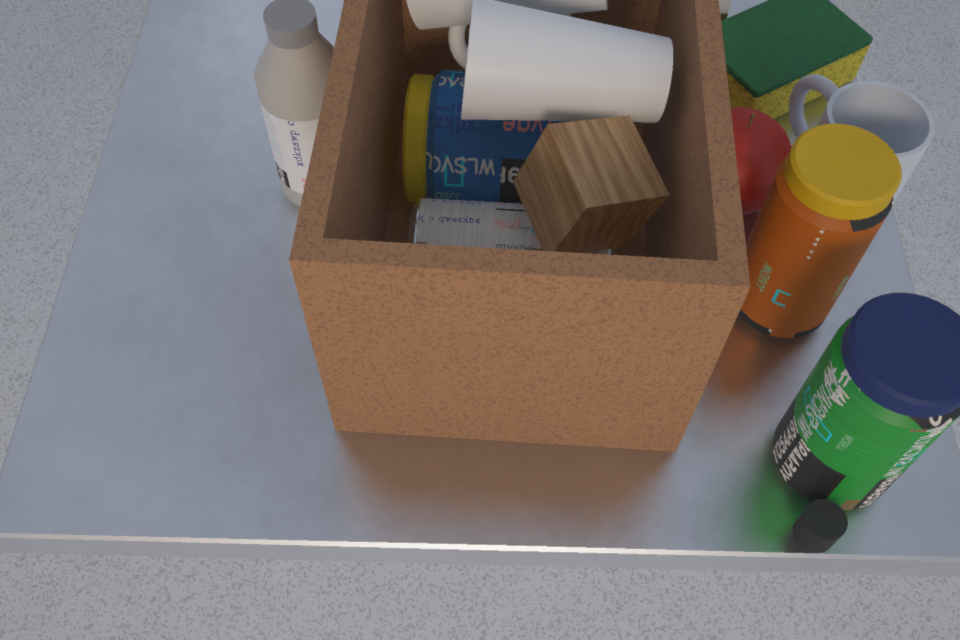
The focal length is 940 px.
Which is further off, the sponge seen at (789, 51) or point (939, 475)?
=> the sponge seen at (789, 51)
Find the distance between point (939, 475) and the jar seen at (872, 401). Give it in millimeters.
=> 140 millimeters
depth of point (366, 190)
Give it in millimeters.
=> 533 millimeters
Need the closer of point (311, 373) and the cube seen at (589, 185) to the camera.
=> the cube seen at (589, 185)
